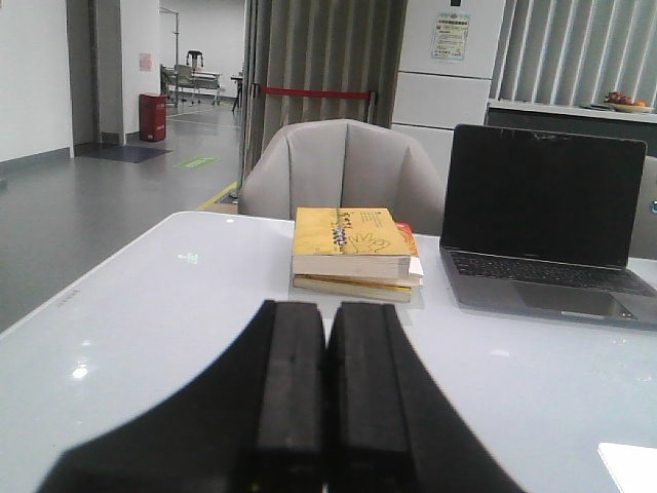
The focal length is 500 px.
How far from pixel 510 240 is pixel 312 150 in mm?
532

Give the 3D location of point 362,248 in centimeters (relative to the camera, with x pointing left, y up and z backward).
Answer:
(-4.2, -2.8, -63.3)

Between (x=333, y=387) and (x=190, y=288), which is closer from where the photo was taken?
(x=333, y=387)

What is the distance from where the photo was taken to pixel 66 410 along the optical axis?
0.404m

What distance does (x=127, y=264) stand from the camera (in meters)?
0.688

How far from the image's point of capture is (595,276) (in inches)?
30.15

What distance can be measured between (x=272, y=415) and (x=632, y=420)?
490 mm

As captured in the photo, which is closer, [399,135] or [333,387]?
[333,387]

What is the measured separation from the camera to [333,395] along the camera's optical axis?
0.279 ft

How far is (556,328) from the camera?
2.002ft

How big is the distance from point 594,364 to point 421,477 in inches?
21.94

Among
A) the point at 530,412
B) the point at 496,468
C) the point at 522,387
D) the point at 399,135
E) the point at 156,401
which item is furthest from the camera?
the point at 399,135

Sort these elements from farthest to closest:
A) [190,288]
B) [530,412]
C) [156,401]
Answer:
[190,288] > [530,412] > [156,401]

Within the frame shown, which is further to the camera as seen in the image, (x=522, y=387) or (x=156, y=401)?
(x=522, y=387)

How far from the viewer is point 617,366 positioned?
0.540 metres

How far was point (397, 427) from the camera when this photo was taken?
0.246 ft

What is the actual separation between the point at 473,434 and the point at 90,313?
21.87 inches

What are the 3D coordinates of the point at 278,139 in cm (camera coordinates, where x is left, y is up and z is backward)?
(11.7, 20.2, -117.7)

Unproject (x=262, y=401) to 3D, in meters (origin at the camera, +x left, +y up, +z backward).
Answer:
(0.011, -0.028, -0.080)

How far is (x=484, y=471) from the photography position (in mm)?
68

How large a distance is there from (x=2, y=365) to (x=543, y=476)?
459 mm

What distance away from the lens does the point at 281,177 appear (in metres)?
1.148

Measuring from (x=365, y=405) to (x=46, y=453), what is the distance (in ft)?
1.216
